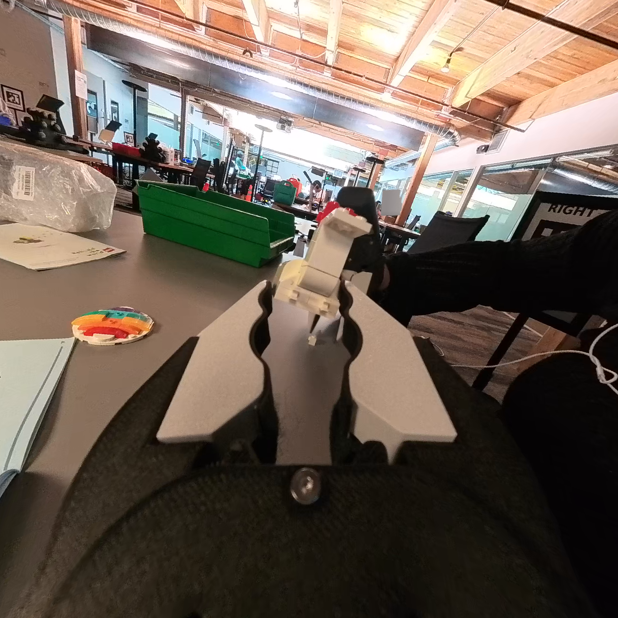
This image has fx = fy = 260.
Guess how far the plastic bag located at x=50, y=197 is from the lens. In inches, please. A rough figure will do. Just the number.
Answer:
16
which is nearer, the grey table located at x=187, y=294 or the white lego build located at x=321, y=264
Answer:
white lego build
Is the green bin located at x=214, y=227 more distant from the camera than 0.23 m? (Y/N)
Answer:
Y.
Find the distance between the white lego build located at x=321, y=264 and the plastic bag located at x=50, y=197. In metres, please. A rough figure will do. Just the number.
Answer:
0.51
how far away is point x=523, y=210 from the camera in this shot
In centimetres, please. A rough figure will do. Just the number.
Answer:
452
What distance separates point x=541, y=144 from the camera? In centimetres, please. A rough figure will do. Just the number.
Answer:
426
